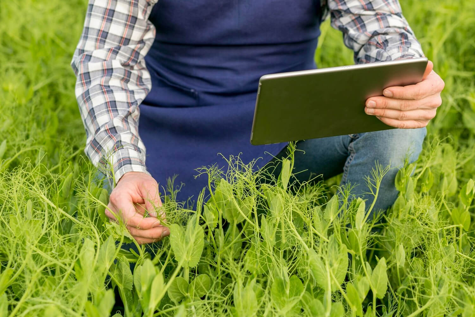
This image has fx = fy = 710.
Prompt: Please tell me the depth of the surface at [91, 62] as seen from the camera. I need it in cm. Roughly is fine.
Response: 140 centimetres

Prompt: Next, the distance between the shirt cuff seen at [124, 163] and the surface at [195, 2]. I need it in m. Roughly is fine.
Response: 0.38 metres

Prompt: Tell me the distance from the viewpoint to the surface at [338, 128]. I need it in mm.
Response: 1312 millimetres

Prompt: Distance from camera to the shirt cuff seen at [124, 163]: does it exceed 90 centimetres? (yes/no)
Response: yes

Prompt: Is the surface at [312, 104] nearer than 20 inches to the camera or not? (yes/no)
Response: no

